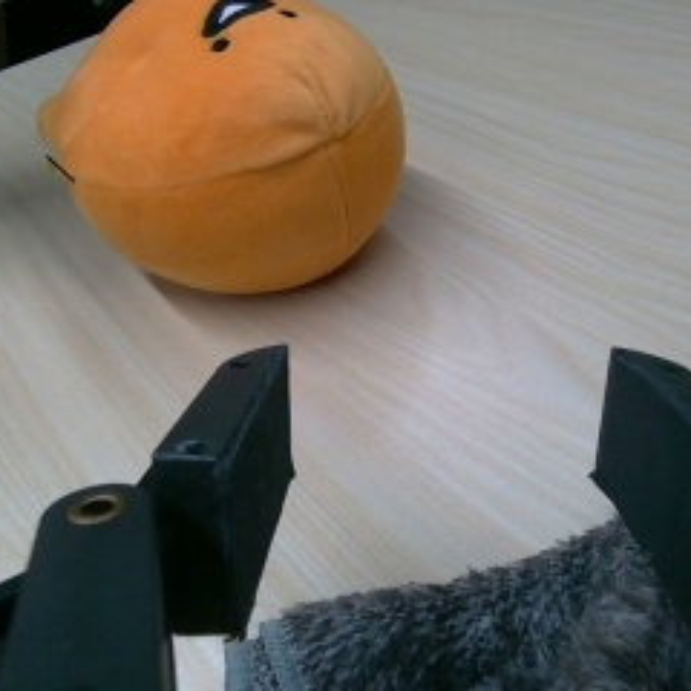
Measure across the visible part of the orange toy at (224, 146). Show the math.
Physical size ≈ 12.6 cm
Edge pixels: (53, 146), (404, 146)
Size in the image = 404 - 53 = 351 px
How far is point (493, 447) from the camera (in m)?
0.194
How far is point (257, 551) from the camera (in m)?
0.083
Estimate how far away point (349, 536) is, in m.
0.179
